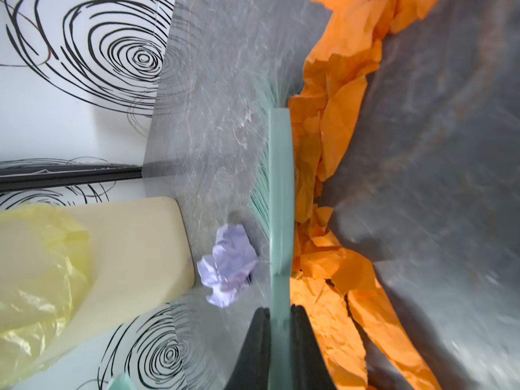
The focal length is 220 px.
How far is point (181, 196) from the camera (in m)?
0.401
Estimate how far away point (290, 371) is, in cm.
7.5
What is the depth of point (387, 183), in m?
0.114
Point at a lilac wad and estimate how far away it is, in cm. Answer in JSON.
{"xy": [228, 261], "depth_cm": 21.0}
